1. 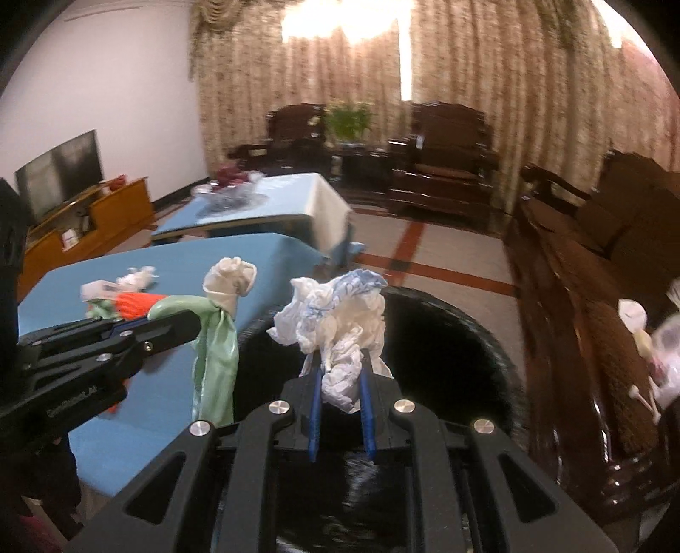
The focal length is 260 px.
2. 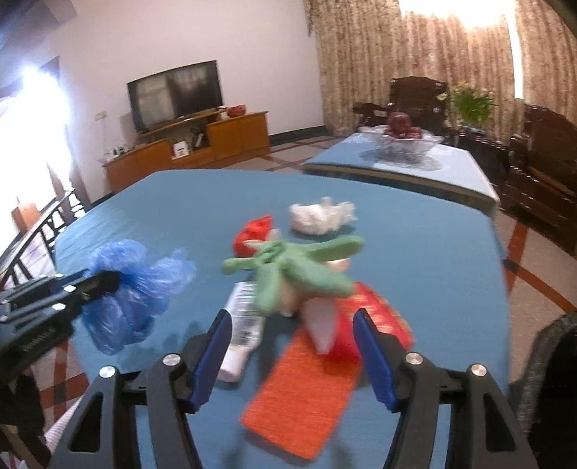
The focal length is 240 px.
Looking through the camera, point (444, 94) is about 1.4 metres away.
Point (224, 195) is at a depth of 0.5 metres.
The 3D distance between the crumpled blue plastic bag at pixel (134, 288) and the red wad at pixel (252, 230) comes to 0.2 metres.
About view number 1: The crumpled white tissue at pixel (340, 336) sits 0.1 metres from the camera.
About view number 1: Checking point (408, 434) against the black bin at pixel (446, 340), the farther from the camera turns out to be the black bin at pixel (446, 340).
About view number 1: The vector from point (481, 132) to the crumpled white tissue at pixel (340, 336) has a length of 2.5 metres.
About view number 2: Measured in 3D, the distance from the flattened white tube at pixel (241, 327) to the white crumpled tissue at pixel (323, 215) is 0.2 metres.
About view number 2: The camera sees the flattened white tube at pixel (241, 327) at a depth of 0.2 metres.
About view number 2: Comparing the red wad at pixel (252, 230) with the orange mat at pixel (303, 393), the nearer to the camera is the orange mat.
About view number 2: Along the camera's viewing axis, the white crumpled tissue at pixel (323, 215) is 0.3 metres out.
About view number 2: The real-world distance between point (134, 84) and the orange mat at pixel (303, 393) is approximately 3.1 metres.
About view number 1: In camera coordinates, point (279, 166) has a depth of 2.3 metres.
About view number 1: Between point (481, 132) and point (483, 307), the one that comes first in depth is point (483, 307).
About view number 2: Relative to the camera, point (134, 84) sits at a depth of 1.9 metres.
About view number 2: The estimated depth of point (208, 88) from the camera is 2.4 metres.
